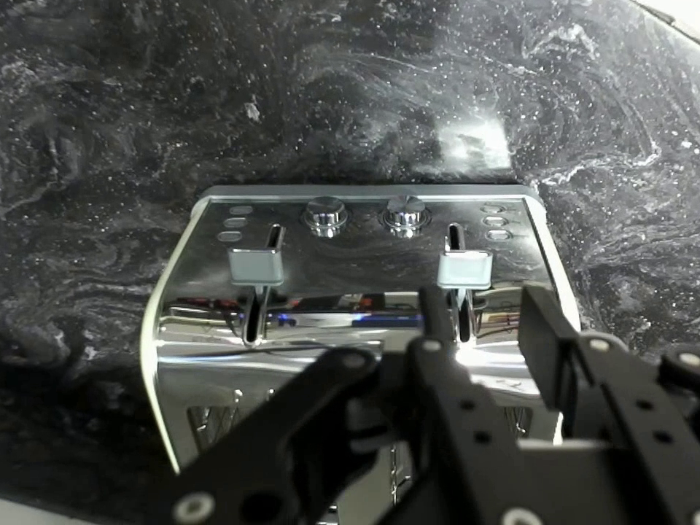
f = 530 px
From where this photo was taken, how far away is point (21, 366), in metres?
0.563 metres.
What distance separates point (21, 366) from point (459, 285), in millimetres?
480 millimetres.
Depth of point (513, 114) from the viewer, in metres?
0.387 metres.
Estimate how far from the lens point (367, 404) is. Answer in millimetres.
117 millimetres.
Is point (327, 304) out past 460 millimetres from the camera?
No.
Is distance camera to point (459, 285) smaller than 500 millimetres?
Yes.
